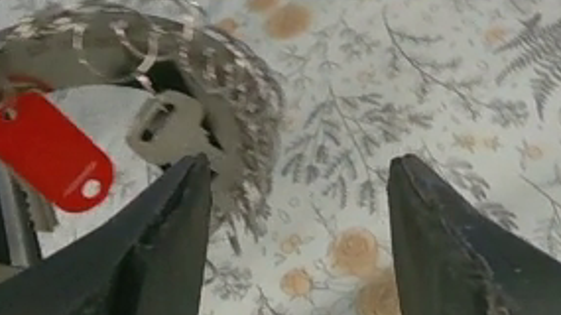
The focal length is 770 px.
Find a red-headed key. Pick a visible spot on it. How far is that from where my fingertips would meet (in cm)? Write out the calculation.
Where the fingertips would meet: at (300, 170), depth ≈ 14.9 cm
Red-headed key: at (42, 144), depth ≈ 22.2 cm
Ahead = object depth - fingertip depth = 22.2 - 14.9 = 7.3 cm
Right of the fingertips ≈ -7.5 cm
Down from the fingertips ≈ 0.2 cm
Total distance = sqrt(ahead^2 + right^2 + down^2) = sqrt(7.3^2 + (-7.5)^2 + 0.2^2) = 10.5 cm
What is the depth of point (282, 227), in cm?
47.7
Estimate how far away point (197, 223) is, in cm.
12.7
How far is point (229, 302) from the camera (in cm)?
44.9
